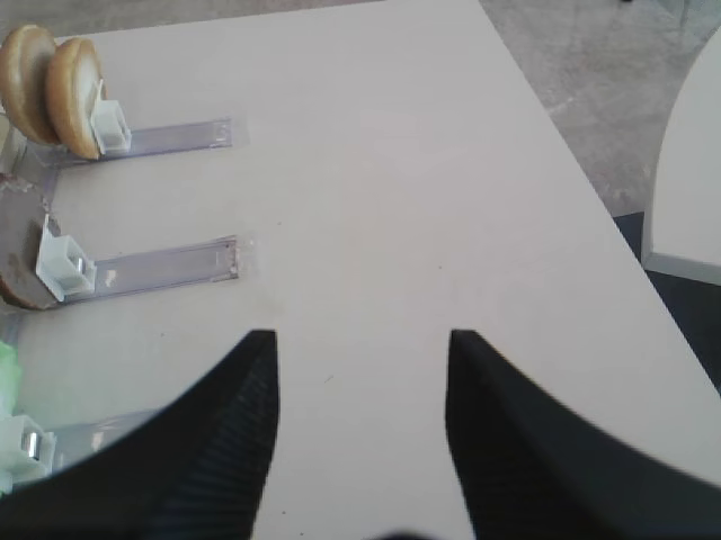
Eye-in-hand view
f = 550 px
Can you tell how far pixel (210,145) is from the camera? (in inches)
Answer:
Roughly 19 inches
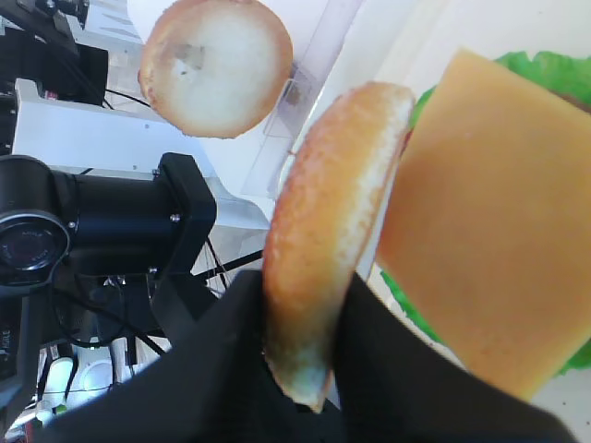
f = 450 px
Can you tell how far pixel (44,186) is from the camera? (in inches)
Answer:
Roughly 15 inches
